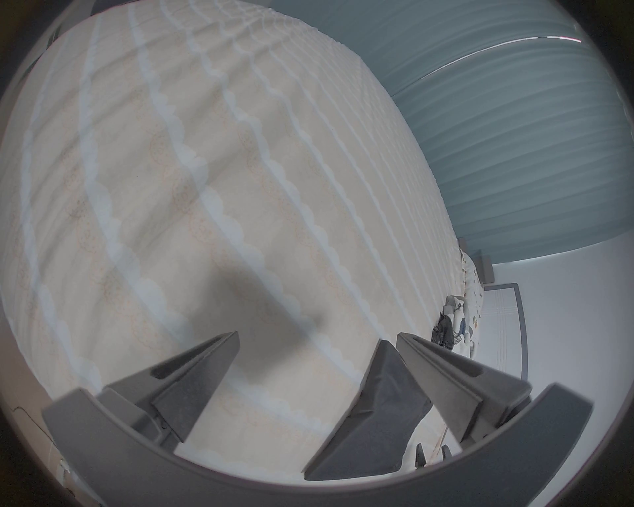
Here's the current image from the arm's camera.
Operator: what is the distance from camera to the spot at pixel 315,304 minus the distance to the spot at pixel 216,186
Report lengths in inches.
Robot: 1.8 in more distance.
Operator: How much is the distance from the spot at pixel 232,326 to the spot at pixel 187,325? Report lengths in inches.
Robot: The distance is about 1.3 in.
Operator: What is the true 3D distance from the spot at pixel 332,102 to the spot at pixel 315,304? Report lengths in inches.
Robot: Around 14.1 in.
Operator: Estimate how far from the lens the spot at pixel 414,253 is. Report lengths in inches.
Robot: Roughly 14.6 in from the viewpoint.
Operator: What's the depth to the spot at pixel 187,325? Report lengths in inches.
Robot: Close to 3.8 in.
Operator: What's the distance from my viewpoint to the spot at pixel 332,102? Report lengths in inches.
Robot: I'd estimate 10.4 in.
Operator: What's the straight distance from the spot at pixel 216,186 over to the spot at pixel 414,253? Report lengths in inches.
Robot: Around 15.9 in, point to point.
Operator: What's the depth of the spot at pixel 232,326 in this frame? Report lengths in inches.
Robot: Looks like 4.6 in.
